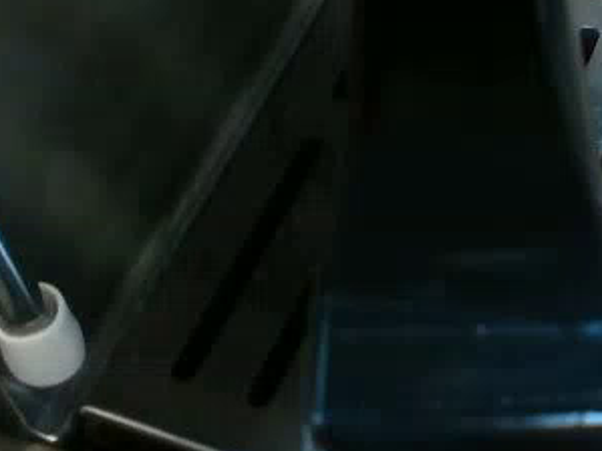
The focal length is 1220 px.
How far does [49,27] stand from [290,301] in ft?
0.242

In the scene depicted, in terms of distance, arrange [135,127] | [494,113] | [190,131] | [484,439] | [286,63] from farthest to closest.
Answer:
[286,63] > [190,131] > [135,127] > [494,113] > [484,439]

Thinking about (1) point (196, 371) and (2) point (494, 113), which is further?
(1) point (196, 371)

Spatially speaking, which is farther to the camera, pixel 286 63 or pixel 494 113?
pixel 286 63

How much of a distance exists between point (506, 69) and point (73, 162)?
0.128 m

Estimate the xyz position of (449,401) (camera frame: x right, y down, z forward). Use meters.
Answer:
(0.010, 0.012, 0.084)

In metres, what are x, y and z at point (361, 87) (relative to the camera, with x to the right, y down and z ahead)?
(0.005, -0.012, 0.107)

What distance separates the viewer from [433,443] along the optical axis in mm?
83

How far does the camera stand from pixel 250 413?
23.2 cm

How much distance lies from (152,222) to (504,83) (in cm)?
15.7

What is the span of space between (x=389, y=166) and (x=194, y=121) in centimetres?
16.5

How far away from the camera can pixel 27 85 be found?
0.665 feet

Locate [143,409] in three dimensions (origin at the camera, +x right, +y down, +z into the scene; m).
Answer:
(-0.029, 0.035, 0.234)

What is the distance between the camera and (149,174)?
9.78 inches

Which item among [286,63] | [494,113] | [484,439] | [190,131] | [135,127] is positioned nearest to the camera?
[484,439]

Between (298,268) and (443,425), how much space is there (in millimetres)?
170

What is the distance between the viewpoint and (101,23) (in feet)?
0.716

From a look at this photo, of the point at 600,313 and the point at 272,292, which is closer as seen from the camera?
the point at 600,313

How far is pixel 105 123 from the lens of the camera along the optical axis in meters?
0.229

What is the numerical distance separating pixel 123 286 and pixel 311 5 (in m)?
0.089

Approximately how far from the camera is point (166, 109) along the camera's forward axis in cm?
24.8

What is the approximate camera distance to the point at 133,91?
0.235 metres

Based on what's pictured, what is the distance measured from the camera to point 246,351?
0.790 ft
